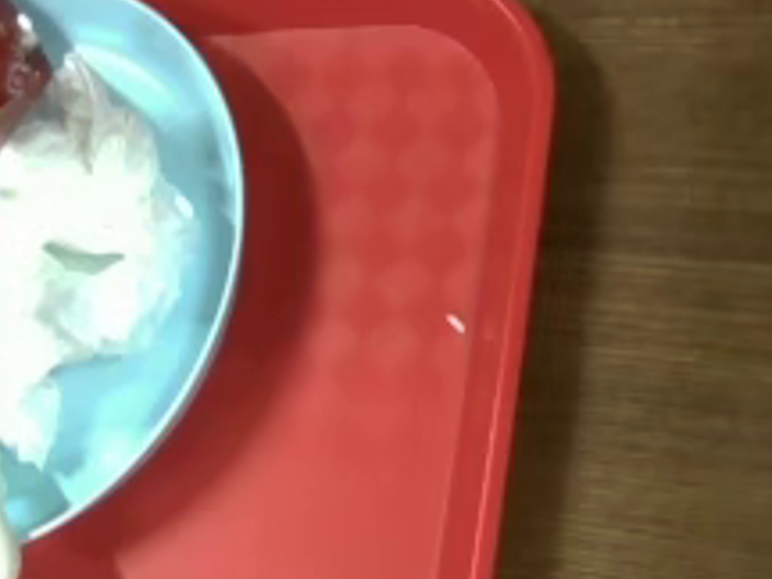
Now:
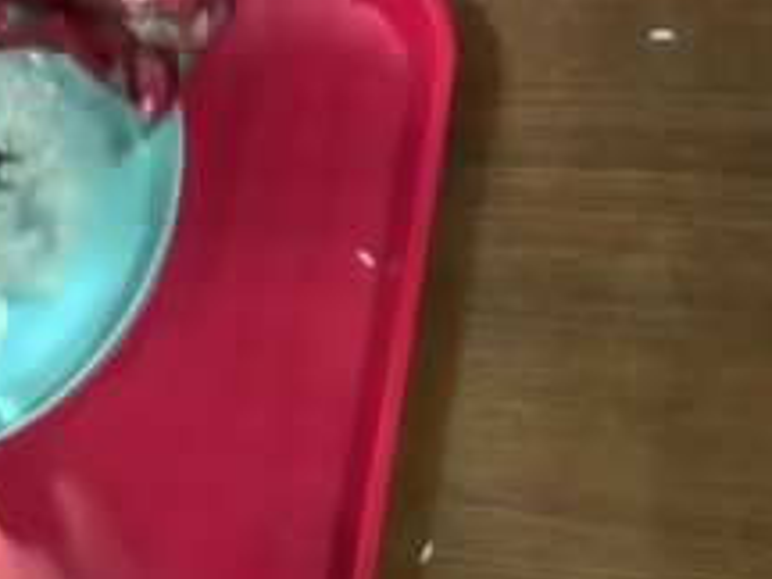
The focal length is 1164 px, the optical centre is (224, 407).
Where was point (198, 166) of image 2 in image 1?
[259, 237]
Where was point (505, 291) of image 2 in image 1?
[609, 398]
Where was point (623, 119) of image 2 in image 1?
[756, 202]
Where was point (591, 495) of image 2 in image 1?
out of view
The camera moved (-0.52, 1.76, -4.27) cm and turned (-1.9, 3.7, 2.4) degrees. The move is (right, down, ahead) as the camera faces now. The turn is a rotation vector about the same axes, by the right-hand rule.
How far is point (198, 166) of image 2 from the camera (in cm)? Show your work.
In image 1: (259, 237)
Lens distortion: small
Corrected for the turn = (259, 237) rotated by (1.9, -3.7, -2.4) degrees = (176, 198)
Disparity in y = 198 - 166 = 32 px
Pixels from centre = 198 - 407 = -209 px
Depth = (focal length * move down - pixels from centre * move ahead) / disparity = (1164 * 1.76 - (-209) * (-4.27)) / 32 = (2048.64 - 892.43) / 32 = 1156.21 / 32 = 36.1 cm
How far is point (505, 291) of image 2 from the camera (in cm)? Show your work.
In image 1: (609, 398)
Lens distortion: small
Corrected for the turn = (609, 398) rotated by (1.9, -3.7, -2.4) degrees = (526, 346)
Disparity in y = 346 - 291 = 55 px
Pixels from centre = 346 - 407 = -61 px
Depth = (focal length * move down - pixels from centre * move ahead) / disparity = (1164 * 1.76 - (-61) * (-4.27)) / 55 = (2048.64 - 260.47) / 55 = 1788.17 / 55 = 32.5 cm
